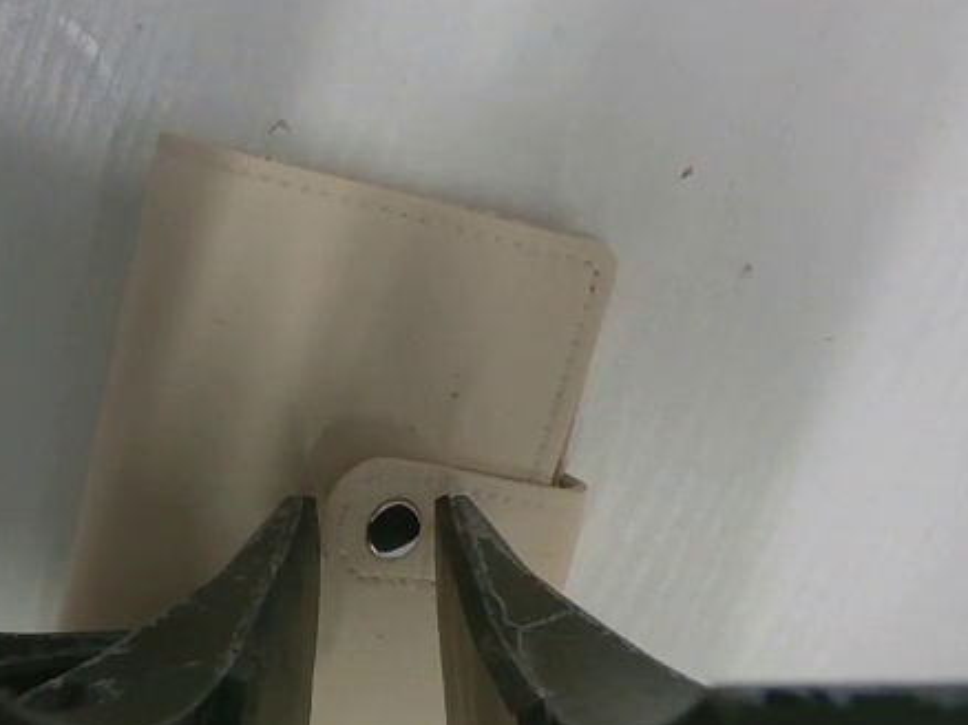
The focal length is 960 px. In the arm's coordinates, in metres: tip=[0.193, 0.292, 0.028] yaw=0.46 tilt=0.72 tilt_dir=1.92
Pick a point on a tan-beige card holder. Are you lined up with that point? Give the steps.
Tan-beige card holder: at (359, 330)
Spot straight below the gripper: (373, 510)
Gap right in the image ≈ -0.002 m
Gap up in the image ≈ 0.029 m
Image right, in the arm's axes = (cos(yaw), sin(yaw)) = (cos(0.46), sin(0.46)) = (0.896, 0.444)
Image up, in the arm's axes = (-sin(yaw), cos(yaw)) = (-0.444, 0.896)
Move = gap right × image right + gap up × image up = -0.002 × (0.896, 0.444) + 0.029 × (-0.444, 0.896) = (-0.015, 0.025) m
Target = tip + move = (0.193, 0.292) + (-0.015, 0.025) = (0.178, 0.317) m
Distance to move = √((-0.015)² + 0.025²) = 0.029 m
Lined up (within 0.02 m)? 0.029 ≥ 0.02, so no
